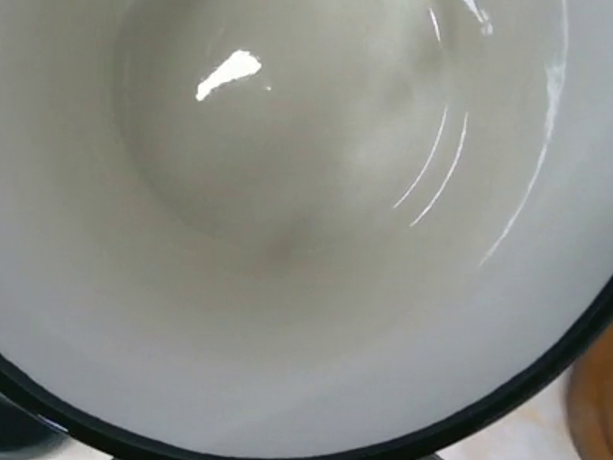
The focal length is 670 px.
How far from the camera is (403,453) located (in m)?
0.073

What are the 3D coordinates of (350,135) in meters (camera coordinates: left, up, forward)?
(-0.009, 0.019, 0.138)

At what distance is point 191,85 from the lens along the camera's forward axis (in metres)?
0.133

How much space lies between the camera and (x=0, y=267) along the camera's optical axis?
78 mm

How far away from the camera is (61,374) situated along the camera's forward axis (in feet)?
0.240

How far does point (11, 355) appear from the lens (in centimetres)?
7.0

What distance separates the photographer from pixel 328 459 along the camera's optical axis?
0.259 feet

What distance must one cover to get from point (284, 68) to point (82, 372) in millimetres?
81

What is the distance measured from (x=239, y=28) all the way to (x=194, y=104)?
0.018 meters

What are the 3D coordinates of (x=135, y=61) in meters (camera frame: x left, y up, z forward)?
(0.032, 0.031, 0.126)

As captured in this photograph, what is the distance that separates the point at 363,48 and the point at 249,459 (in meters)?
0.088

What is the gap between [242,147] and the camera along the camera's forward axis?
136mm

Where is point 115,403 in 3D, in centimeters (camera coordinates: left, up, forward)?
(2.2, -2.0, 7.5)

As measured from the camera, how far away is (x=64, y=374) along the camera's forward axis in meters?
0.073

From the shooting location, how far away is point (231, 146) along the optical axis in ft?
0.445

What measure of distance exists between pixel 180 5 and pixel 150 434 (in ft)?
0.284
